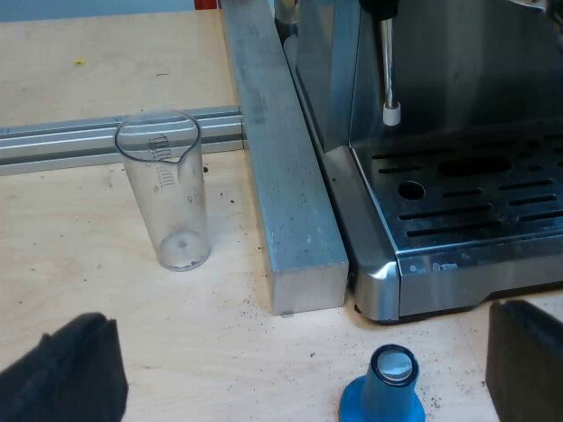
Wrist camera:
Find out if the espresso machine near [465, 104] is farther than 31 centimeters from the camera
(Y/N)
Y
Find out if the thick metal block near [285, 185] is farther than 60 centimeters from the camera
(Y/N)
N
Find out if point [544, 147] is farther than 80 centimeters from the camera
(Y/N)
N
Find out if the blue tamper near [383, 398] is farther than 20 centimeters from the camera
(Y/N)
Y
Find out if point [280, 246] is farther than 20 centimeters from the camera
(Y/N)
Y
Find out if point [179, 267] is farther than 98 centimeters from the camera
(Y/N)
N
